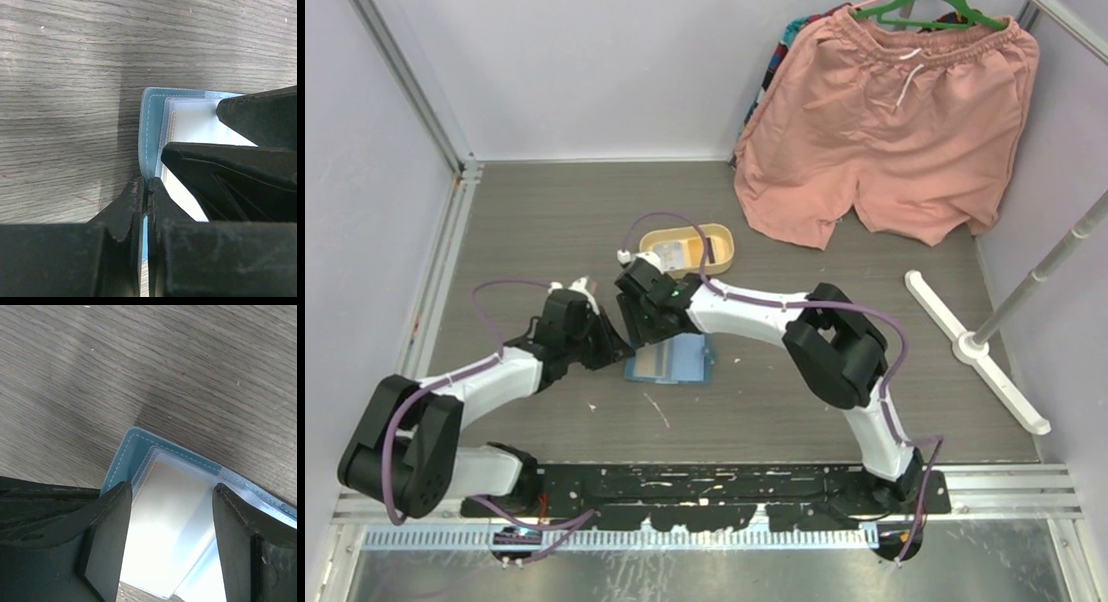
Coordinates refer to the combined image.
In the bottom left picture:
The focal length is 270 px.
The camera is separated from the whitish credit card near (176, 490) by 0.16 m.
The arm's lateral step to align the jaws with the card holder near (130, 450) is 0.02 m to the left.
